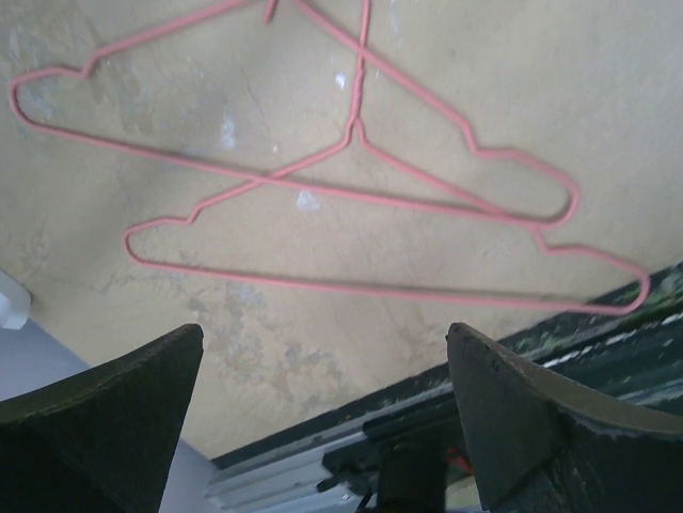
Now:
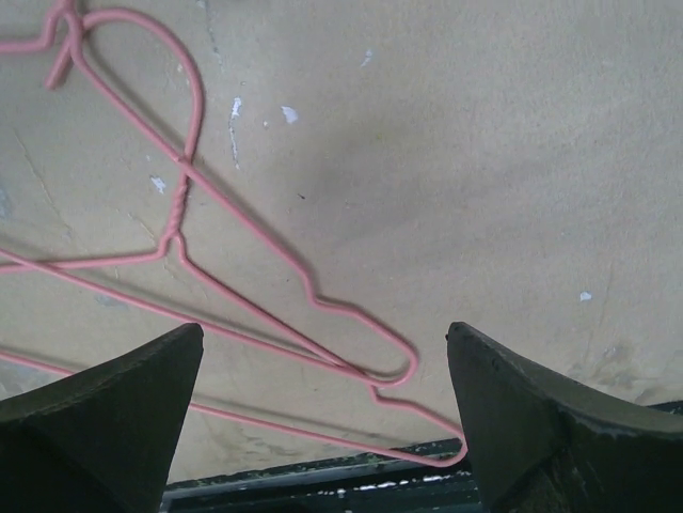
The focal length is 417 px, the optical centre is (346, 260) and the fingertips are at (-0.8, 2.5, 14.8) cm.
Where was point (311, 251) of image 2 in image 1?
[466, 104]
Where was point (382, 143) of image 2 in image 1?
out of view
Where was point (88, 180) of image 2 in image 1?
[289, 94]
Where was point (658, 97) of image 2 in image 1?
out of view
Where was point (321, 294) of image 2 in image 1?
[480, 144]
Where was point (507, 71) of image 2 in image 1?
out of view
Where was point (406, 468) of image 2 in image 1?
[582, 341]
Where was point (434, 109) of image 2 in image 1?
out of view
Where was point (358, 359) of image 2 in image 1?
[521, 206]
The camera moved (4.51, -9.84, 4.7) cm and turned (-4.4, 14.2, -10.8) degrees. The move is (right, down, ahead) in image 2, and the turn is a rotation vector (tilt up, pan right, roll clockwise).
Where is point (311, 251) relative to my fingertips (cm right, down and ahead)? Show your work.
Same point in image 1: (466, 104)
Lens distortion: small
Without the rotation = (466, 104) rotated by (4.4, -14.2, 10.8) degrees = (391, 90)
Shift in y = 90 - 251 = -161 px
Pixels from centre = 90 - 260 = -170 px
Depth = (focal length × move down - pixels from centre × move ahead) / shift = (417 × (-9.84) - (-170) × 4.7) / (-161) = (-4103.28 - (-799)) / (-161) = -3304.28 / (-161) = 20.5 cm
Right of the camera = (x - centre x) × depth / focal length = (311 - 346) × 20.5 / 417 = -1.7 cm
Down from the camera = (y - centre y) × depth / focal length = (251 - 260) × 20.5 / 417 = -0.4 cm
Offset = (right, down, depth) - fingertips = (-1.7, -0.4, 20.5) - (-0.8, 2.5, 14.8) = (-0.9, -2.9, 5.7) cm
Is that point where the fingertips would close? no
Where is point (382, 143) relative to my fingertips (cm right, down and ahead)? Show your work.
Same point in image 1: out of view, so can't triangulate
Depth ≈ 17.1 cm
Right of the camera = (x - centre x) × depth / focal length = (382 - 346) × 17.1 / 417 = 1.5 cm
Down from the camera = (y - centre y) × depth / focal length = (143 - 260) × 17.1 / 417 = -4.8 cm
Offset = (right, down, depth) - fingertips = (1.5, -4.8, 17.1) - (-0.8, 2.5, 14.8) = (2.3, -7.3, 2.3) cm
Is that point where the fingertips would close? no
